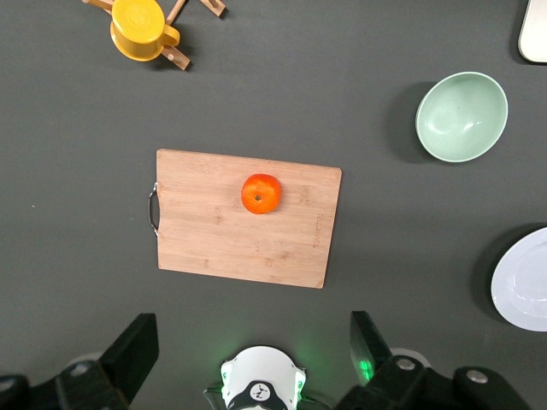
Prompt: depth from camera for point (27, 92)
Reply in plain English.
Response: Roughly 587mm.

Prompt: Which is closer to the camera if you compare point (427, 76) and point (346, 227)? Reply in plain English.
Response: Closer: point (427, 76)

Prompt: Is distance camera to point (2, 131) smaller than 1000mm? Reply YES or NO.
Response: YES.

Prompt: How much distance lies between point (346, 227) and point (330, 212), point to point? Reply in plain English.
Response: Somewhere around 48mm.

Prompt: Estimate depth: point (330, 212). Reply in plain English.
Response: I'd estimate 604mm.

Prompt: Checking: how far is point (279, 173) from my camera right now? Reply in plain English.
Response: About 590mm from the camera.

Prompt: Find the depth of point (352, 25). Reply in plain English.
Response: The camera is 524mm from point (352, 25).

